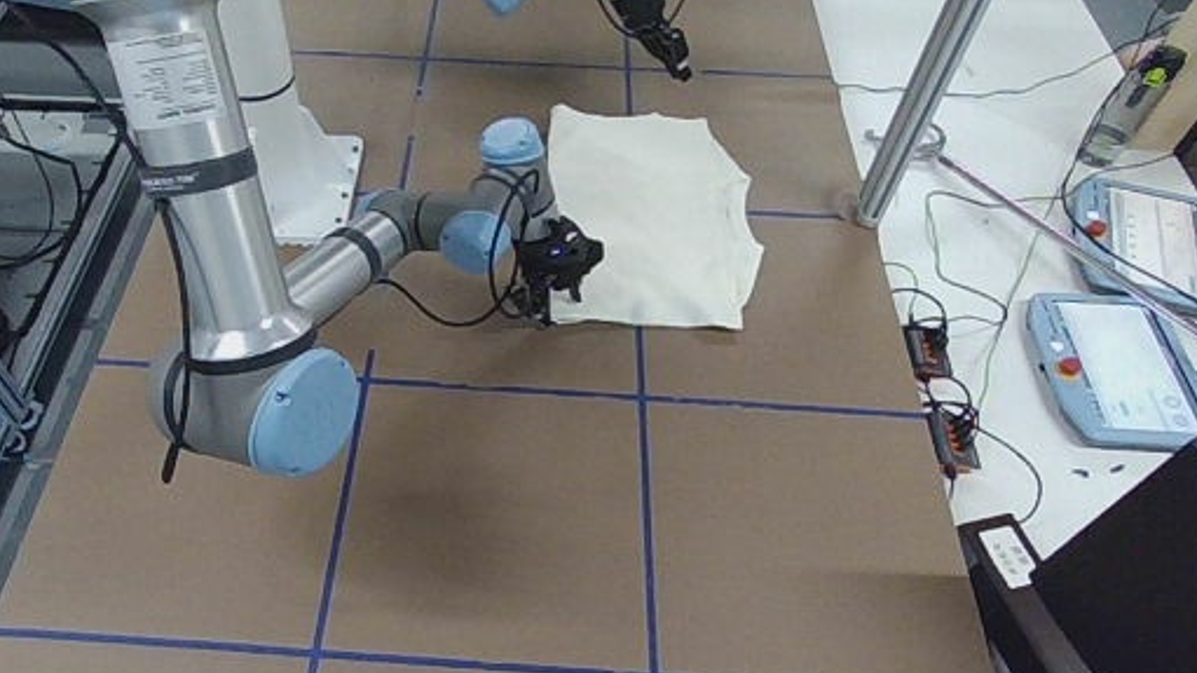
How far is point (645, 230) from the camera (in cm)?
143.0
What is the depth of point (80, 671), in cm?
101.3
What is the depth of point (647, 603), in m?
1.060
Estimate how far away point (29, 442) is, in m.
2.185
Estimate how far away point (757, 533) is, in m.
1.120
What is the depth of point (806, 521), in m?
1.129
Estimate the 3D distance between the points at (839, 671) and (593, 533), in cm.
32.9
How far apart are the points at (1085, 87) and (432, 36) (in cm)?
139.5
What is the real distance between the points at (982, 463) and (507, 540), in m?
0.747
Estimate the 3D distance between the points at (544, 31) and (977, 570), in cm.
129.5
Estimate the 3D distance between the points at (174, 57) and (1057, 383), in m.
1.361
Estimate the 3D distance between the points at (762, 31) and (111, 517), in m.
1.554
